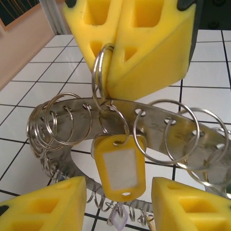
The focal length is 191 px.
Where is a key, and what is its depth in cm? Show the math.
Location: (119, 169)
Edge pixels: (98, 174), (144, 159)
Span in pixels = √((144 − 98)² + (174 − 159)²) = 48 px
Actual span ≈ 2.2 cm
Distance = focal length × actual span ÷ span in pixels = 191 × 2.2 ÷ 48 = 8.8 cm
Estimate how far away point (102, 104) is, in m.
0.076
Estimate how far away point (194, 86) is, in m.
0.418
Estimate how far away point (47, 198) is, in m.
0.072
